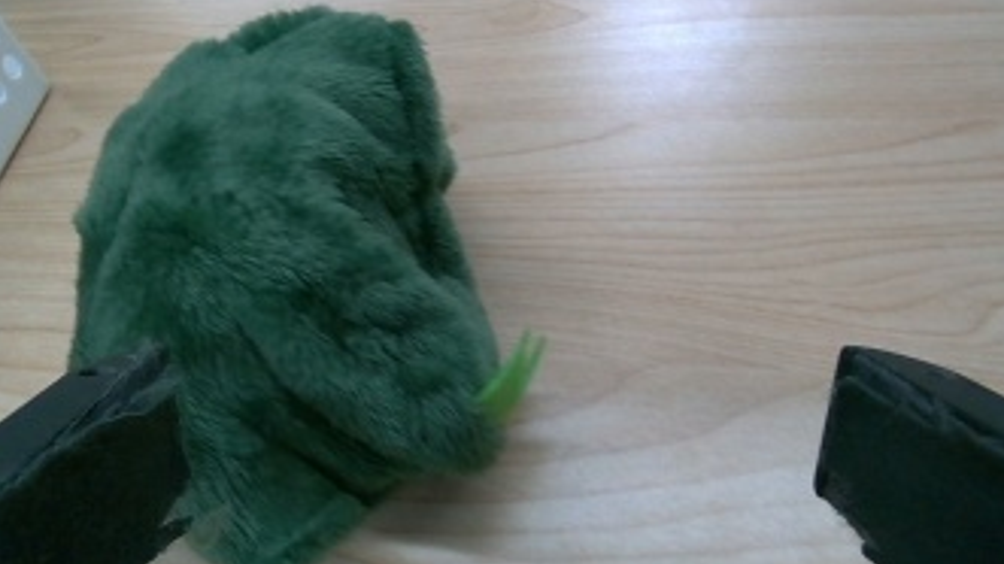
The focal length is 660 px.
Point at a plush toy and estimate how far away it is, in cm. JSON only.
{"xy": [289, 253], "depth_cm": 13.6}
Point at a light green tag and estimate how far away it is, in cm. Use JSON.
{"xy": [508, 377], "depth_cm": 14.4}
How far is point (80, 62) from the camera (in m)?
0.311
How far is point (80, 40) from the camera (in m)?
0.320
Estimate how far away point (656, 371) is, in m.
0.193
